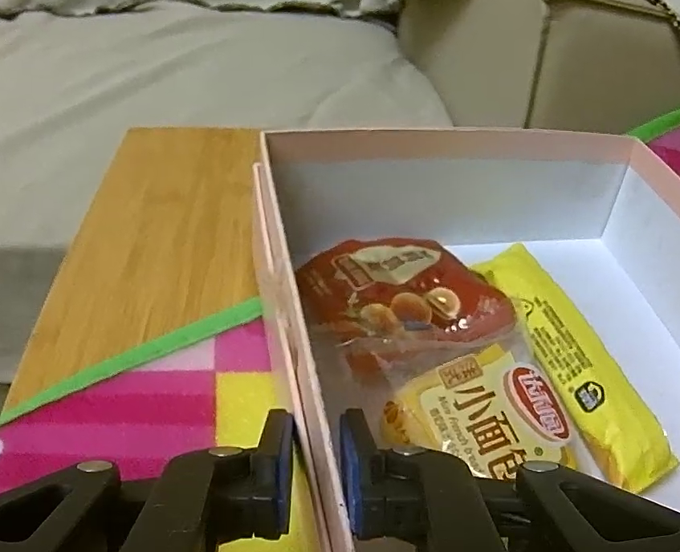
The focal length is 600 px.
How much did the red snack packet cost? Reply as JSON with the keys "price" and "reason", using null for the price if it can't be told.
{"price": null, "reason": "The photo doesn't show what the packet cost."}
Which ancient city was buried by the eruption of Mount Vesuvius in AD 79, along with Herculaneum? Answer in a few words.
Pompeii
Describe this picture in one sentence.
A black gripper straddles the side wall of an open box holding a few packaged snacks, with a wooden surface, a colourful cloth and pale upholstery around it.
Tell me the distance between the camera and the spot at pixel (251, 49). Roughly is fine.
28 in.
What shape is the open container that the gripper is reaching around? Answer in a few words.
Rectangular, with straight sides
